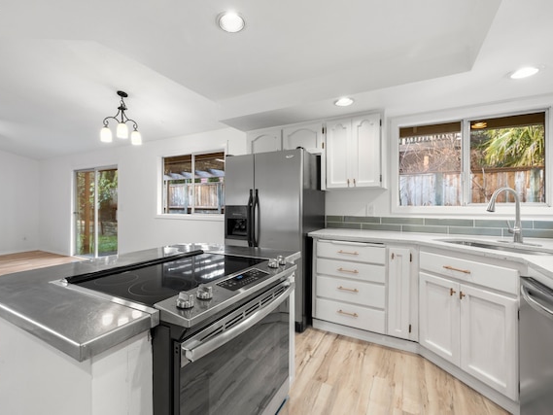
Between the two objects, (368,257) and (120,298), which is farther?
(368,257)

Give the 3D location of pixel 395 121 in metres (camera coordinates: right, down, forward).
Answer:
(1.25, -0.91, 2.90)

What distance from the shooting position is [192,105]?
3.43 meters

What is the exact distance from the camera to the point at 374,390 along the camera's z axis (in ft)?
5.89

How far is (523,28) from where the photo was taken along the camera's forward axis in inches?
58.8

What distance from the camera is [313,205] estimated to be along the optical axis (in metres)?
2.79

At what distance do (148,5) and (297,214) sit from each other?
6.11 feet

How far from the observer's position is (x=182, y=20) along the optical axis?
170 centimetres

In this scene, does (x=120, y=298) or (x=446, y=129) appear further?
(x=446, y=129)

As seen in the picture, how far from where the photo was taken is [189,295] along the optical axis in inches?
30.9

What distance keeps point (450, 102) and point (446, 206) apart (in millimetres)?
971

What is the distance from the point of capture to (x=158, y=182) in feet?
15.3

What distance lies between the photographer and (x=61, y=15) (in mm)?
1688

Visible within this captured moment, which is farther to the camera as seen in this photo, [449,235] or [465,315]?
[449,235]

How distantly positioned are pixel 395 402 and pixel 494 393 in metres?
0.62

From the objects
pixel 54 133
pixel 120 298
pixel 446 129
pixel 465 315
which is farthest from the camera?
pixel 54 133

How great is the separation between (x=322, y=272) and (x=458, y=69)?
1901mm

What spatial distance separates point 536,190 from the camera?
7.99 feet

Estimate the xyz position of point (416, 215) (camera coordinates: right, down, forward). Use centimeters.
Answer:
(142, 8, 280)

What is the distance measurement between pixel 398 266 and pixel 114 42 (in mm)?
2777

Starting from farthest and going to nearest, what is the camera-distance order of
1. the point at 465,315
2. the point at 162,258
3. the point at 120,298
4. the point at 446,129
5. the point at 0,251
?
the point at 0,251
the point at 446,129
the point at 465,315
the point at 162,258
the point at 120,298

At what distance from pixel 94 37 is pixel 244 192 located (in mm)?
1707

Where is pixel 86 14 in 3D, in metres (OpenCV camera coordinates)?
(-1.22, -1.23, 1.66)
